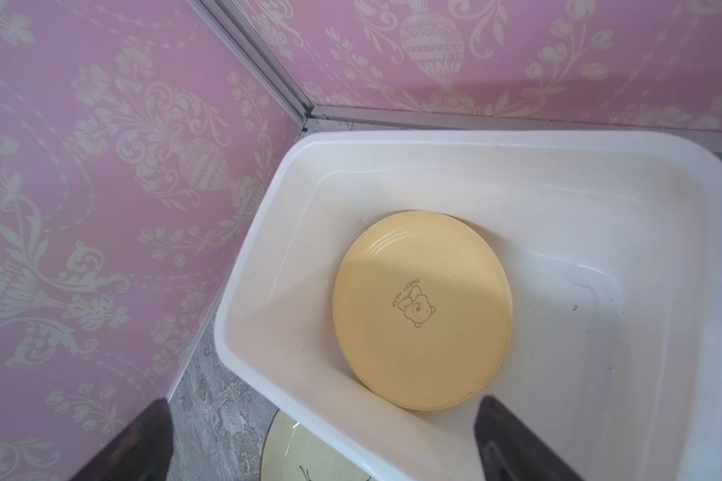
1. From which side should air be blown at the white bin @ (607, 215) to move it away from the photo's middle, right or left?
left
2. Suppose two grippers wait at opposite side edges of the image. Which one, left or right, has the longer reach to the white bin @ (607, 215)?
left
